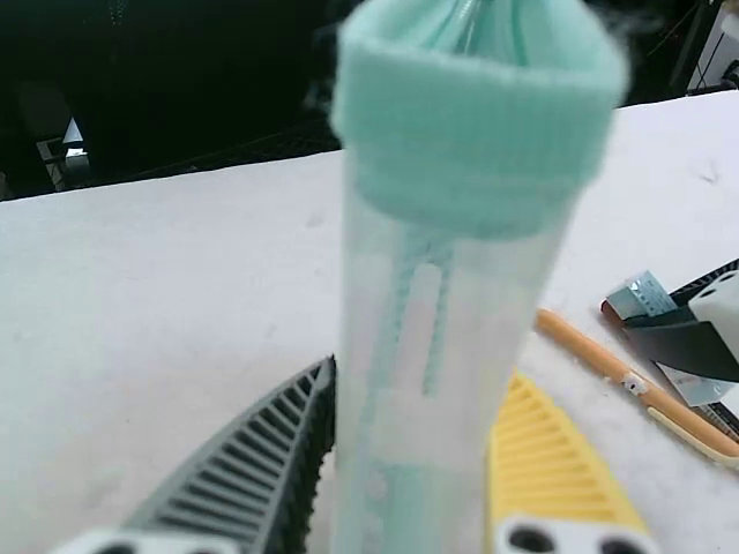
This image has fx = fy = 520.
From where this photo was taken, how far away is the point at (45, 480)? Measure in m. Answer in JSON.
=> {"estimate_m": 0.255}
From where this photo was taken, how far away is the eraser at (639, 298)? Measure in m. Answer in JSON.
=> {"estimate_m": 0.240}
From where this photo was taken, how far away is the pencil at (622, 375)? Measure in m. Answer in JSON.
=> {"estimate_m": 0.292}
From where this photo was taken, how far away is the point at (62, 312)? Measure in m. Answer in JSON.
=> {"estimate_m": 0.347}
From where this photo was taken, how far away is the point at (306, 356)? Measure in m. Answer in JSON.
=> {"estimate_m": 0.316}
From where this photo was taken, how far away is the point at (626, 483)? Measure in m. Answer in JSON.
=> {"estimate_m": 0.253}
